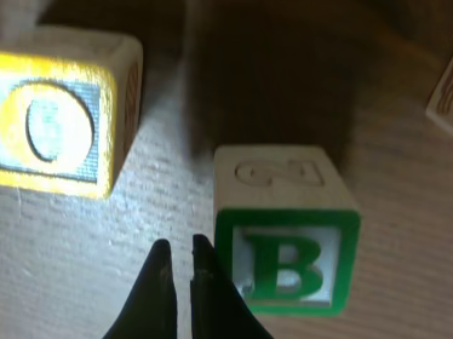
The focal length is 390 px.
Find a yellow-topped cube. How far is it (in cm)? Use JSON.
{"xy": [55, 78], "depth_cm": 7.5}
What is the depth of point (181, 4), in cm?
9.6
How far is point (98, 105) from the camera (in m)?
0.08
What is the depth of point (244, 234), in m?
0.08
